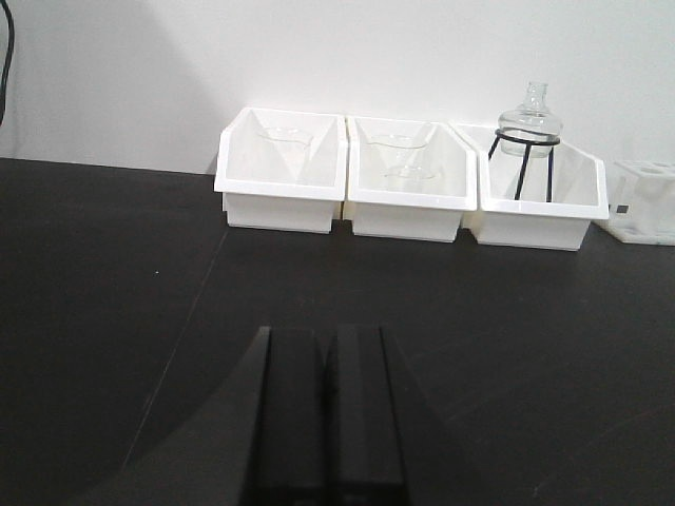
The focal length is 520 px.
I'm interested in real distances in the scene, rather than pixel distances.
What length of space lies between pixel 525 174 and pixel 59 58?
0.67 m

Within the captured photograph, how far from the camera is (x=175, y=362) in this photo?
399mm

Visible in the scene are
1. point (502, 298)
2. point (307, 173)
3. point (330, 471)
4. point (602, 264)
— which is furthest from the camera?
point (307, 173)

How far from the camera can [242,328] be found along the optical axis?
1.467 ft

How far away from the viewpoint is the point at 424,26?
748mm

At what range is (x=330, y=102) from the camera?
0.79 meters

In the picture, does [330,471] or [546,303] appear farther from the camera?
[546,303]

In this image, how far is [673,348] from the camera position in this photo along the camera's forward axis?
0.47 meters

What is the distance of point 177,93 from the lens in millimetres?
780

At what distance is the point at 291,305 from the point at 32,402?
0.717ft

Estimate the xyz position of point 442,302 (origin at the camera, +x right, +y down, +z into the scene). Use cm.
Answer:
(11.6, 7.0, 51.7)

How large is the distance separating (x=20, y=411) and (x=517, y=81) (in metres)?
0.74

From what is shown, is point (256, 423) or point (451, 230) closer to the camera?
point (256, 423)

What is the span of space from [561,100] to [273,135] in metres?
0.44

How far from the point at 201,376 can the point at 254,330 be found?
0.07 meters

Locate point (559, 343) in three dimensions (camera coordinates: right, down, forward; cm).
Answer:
(20.9, 10.0, 46.8)

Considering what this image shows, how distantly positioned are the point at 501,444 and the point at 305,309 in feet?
0.67

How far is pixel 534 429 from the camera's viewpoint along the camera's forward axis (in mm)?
364

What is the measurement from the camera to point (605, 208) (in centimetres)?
62.5

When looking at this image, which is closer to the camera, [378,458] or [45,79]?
[378,458]

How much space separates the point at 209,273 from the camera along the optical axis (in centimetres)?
53.1

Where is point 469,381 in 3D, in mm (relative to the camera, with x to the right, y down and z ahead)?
(113, 117, 408)

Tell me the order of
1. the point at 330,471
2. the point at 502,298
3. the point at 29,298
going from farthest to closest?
the point at 502,298, the point at 29,298, the point at 330,471
